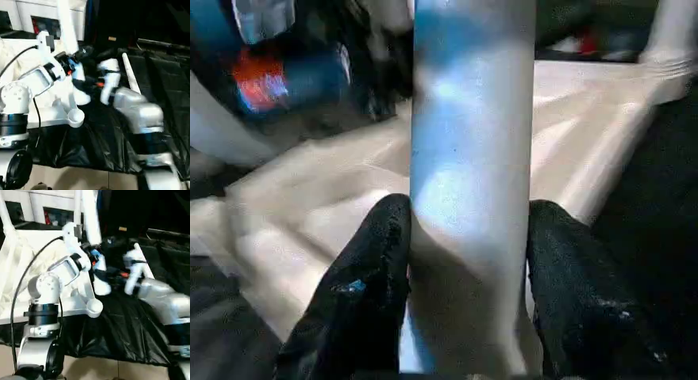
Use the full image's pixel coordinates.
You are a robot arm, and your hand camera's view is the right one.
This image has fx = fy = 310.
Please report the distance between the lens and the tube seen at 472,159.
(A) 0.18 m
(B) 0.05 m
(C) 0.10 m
C
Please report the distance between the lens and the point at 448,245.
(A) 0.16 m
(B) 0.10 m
B
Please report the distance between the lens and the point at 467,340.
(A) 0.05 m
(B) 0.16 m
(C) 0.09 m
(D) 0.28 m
C
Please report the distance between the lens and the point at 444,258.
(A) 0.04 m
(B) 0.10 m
B
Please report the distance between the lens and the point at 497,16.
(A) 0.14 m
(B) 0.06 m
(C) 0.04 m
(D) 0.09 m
D
